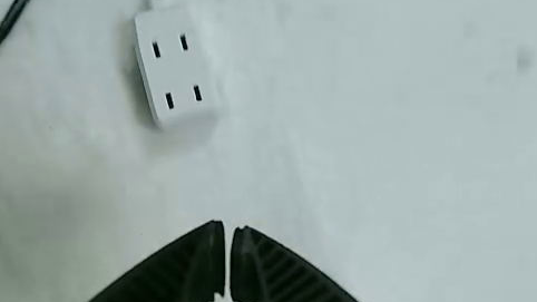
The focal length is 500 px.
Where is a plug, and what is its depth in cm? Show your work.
Pixel: (174, 64)
Edge pixels: (139, 67), (204, 51)
Size in pixels = sqrt((204 - 139)^2 + (67 - 51)^2) = 67 px
Actual size ≈ 2.8 cm
Depth = focal length * actual size / size in pixels = 500 * 2.8 / 67 = 20.9 cm
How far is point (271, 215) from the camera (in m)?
0.226
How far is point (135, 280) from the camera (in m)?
0.106
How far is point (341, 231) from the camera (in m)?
0.226
